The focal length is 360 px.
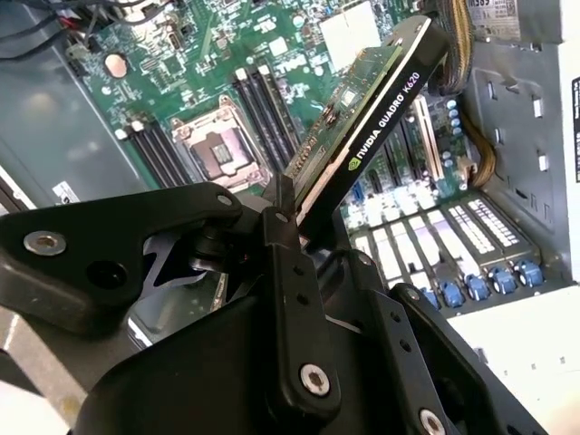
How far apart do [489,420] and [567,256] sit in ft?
0.759

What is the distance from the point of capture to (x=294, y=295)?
0.262 ft

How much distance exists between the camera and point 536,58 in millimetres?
206

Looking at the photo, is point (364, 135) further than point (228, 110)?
No

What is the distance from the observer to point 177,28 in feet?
1.032

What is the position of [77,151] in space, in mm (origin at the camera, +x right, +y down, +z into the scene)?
(-182, -56, 306)

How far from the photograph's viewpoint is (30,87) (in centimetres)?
27.9

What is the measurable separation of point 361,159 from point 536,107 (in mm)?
169

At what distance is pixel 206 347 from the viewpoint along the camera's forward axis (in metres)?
0.066

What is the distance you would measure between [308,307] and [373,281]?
0.041 m

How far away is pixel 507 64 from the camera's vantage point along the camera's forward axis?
238 millimetres

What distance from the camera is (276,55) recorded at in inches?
12.67

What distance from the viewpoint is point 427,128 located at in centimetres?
33.7

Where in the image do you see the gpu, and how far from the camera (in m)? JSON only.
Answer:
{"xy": [372, 118], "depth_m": 0.120}

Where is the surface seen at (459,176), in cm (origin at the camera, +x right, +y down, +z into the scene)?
(17.4, -4.2, 36.6)

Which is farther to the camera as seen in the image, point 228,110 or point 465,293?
point 228,110

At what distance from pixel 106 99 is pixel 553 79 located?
1.179ft

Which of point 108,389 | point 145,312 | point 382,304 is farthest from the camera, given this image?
point 145,312
